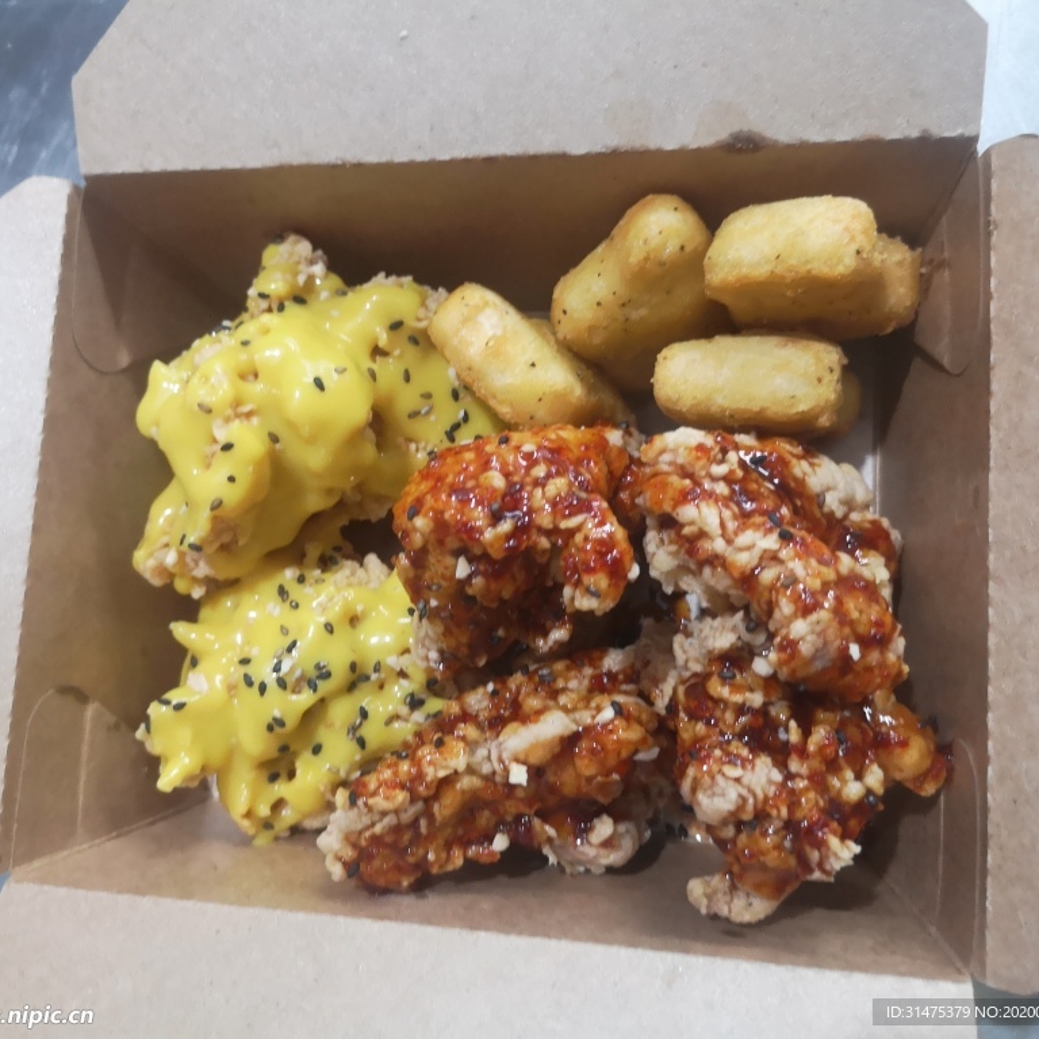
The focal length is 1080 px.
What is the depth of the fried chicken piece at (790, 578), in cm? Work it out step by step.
Opposite edges: (635, 457), (907, 670)
True span ≈ 6.5 cm
Span in the image = √((907 − 635)² + (670 − 457)²) = 345 px
Depth = focal length × true span / span in the image = 1080 × 6.5 / 345 = 20.3 cm
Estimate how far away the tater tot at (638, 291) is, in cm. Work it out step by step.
Opposite edges: (704, 223), (575, 355)
True span ≈ 3.8 cm
Span in the image = √((704 − 575)² + (355 − 223)²) = 185 px
Depth = focal length × true span / span in the image = 1080 × 3.8 / 185 = 22.2 cm
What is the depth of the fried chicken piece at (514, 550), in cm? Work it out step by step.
Opposite edges: (483, 437), (483, 668)
True span ≈ 4.8 cm
Span in the image = 668 − 437 = 231 px
Depth = focal length × true span / span in the image = 1080 × 4.8 / 231 = 22.4 cm
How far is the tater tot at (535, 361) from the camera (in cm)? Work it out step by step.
Opposite edges: (461, 285), (601, 424)
True span ≈ 4.3 cm
Span in the image = √((601 − 461)² + (424 − 285)²) = 197 px
Depth = focal length × true span / span in the image = 1080 × 4.3 / 197 = 23.6 cm
